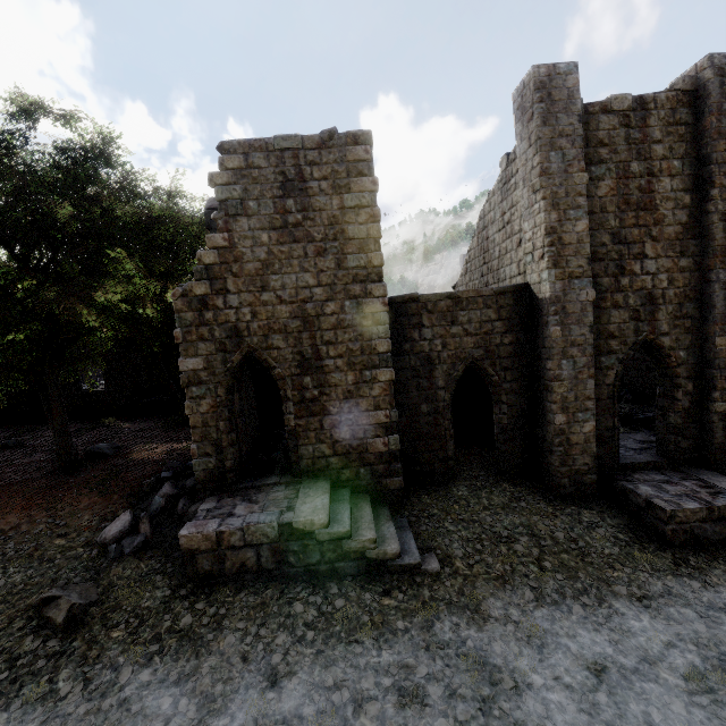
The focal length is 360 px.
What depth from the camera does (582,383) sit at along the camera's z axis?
1094 cm

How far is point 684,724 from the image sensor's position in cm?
584

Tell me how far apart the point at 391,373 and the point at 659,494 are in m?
8.11

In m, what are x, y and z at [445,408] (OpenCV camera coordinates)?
(2.72, 1.52, 11.98)

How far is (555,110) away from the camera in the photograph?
33.7ft

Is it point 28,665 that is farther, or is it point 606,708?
point 28,665

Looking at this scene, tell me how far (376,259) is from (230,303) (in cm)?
430

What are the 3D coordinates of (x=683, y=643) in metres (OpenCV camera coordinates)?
(6.28, 5.50, 7.12)

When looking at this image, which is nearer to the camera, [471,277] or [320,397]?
[320,397]

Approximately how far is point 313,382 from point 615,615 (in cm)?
879

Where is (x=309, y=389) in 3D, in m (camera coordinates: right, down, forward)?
(-1.57, 0.78, 10.60)

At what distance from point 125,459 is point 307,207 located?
38.8ft

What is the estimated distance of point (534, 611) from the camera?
7.79 meters

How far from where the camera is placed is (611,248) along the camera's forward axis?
434 inches

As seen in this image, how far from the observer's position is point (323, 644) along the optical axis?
7.12m

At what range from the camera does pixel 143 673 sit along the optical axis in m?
6.61

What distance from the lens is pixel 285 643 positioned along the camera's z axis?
714cm

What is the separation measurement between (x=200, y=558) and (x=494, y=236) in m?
14.7

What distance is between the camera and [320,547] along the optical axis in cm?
860

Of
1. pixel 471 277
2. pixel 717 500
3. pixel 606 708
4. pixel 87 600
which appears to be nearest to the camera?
pixel 606 708

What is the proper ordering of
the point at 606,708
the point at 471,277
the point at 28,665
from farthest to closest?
the point at 471,277
the point at 28,665
the point at 606,708

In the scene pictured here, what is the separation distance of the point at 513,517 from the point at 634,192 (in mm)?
10326

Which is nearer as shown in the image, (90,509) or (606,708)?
(606,708)
